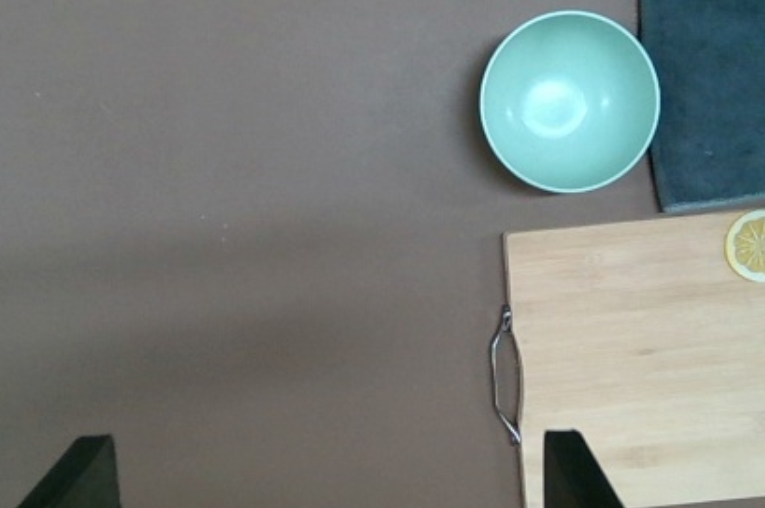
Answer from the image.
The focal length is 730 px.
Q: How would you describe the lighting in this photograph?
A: Somewhat dim, with soft shadows
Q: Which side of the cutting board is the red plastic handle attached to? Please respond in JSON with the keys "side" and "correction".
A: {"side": "left", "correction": "The handle is not red plastic; it is silver-coloured and appears to be metal."}
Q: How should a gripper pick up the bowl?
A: The gripper should pinch the bowl gently by its rim, with one finger inside and one outside, and keep it level while lifting.
Q: Need depth of the wooden cutting board @ [655, 346] from the camera. Measure in cm.
A: 57.9cm
Q: What's the actual width across the green bowl @ [571, 99] (cm)?
A: 13.3cm
